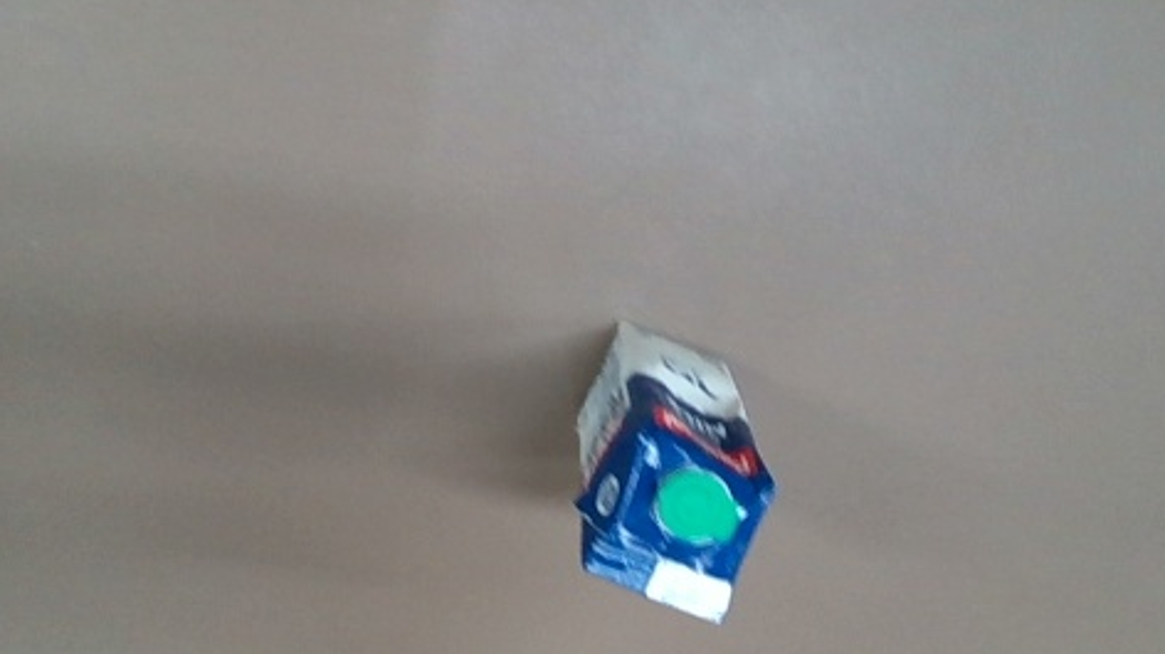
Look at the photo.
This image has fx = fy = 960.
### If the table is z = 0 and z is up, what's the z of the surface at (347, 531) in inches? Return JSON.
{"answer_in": 0.0}

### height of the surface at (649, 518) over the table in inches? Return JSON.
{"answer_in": 7.8}

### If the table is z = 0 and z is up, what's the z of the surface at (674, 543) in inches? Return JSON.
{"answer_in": 7.9}

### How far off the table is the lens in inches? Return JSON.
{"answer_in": 23.5}

